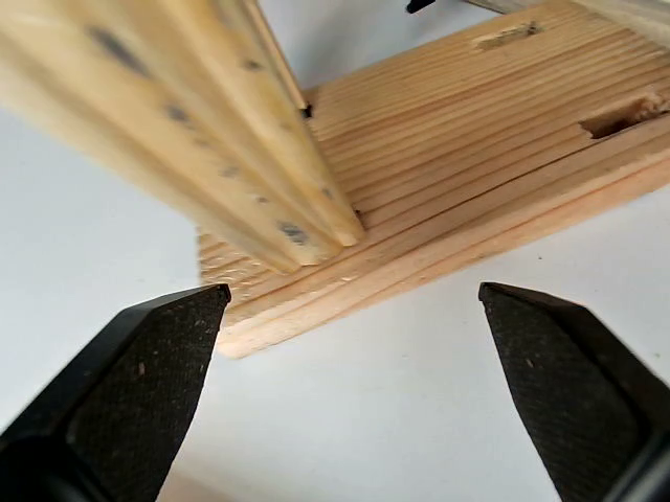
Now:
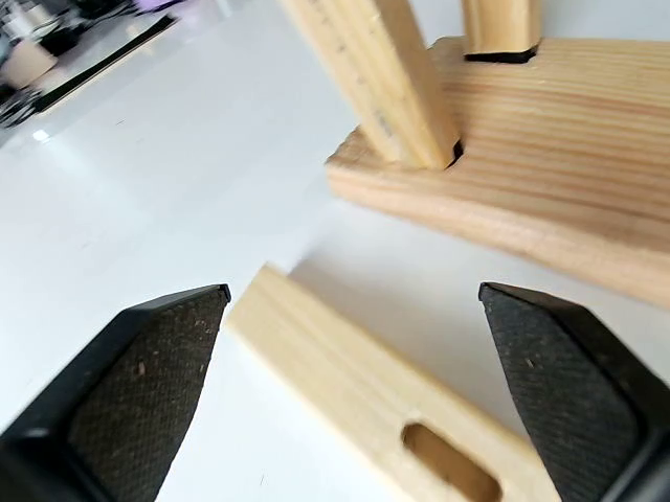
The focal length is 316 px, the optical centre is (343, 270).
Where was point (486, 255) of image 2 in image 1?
[289, 337]
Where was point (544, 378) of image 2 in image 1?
on the gripper
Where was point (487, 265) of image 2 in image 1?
[291, 348]
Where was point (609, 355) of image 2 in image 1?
on the gripper
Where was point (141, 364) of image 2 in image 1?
on the gripper
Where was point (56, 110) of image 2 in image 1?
out of view
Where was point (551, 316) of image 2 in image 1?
on the gripper
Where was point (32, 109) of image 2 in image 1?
out of view
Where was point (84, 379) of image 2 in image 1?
on the gripper
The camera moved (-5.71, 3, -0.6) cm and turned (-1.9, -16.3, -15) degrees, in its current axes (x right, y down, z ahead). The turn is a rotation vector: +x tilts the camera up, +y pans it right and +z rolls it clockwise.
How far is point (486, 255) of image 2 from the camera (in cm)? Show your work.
In image 1: (289, 337)
Lens distortion: small
Corrected for the turn = (289, 337) rotated by (1.9, 16.3, 15) degrees = (365, 321)
Disparity in x = 365 - 486 = -121 px
Pixels from centre = 365 - 343 = 22 px
Depth = (focal length * move right - pixels from centre * move ahead) / disparity = (316 * (-5.71) - 22 * (-0.6)) / (-121) = (-1804.36 - (-13.2)) / (-121) = -1791.16 / (-121) = 14.8 cm
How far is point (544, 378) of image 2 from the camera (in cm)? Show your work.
In image 1: it moves with the camera, so can't triangulate
Depth by eye ≈ 6.7 cm
